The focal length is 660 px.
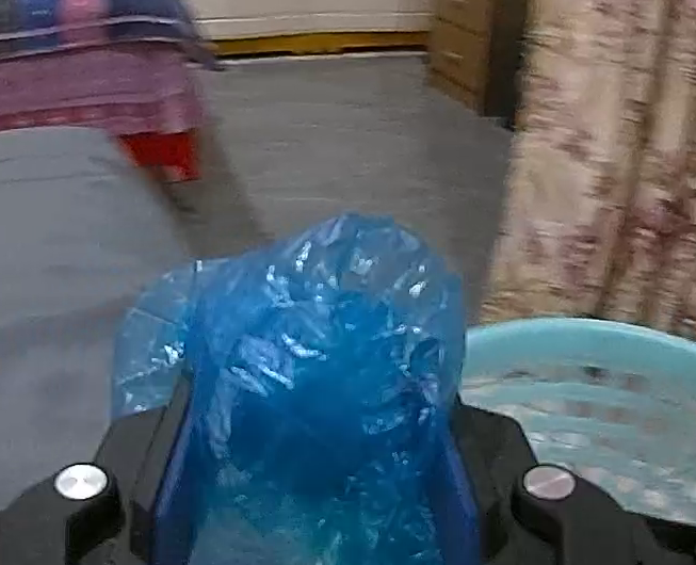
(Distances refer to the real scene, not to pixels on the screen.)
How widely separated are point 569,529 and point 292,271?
0.207ft

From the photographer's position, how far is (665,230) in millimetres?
899

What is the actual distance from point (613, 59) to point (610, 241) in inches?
10.75

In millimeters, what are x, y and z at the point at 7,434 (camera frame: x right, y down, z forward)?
(-153, 74, 267)

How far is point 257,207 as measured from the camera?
1.535 metres

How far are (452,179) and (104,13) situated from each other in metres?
0.988

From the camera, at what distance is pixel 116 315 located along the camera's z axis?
34.1 centimetres

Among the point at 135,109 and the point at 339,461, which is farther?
the point at 135,109

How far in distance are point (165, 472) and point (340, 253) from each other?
0.159 feet

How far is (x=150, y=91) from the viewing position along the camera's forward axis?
120.7cm

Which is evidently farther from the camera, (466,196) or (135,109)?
(466,196)

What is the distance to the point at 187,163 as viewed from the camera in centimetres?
134.9

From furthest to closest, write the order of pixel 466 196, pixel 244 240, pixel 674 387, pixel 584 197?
pixel 466 196, pixel 244 240, pixel 584 197, pixel 674 387

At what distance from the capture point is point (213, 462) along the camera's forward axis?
10.5cm

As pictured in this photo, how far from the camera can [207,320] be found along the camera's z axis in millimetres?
114

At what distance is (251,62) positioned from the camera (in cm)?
255.0

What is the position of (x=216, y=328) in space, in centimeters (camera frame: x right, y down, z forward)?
(-2.2, 0.8, 11.0)

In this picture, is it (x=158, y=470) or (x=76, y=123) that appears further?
(x=76, y=123)

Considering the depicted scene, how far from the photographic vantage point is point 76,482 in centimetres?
7.7

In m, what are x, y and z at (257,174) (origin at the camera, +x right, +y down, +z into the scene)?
(-0.235, -0.279, 1.676)

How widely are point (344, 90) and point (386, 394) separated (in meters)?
2.330

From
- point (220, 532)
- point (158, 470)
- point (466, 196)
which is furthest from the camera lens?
point (466, 196)

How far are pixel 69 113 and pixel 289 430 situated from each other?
4.132 ft
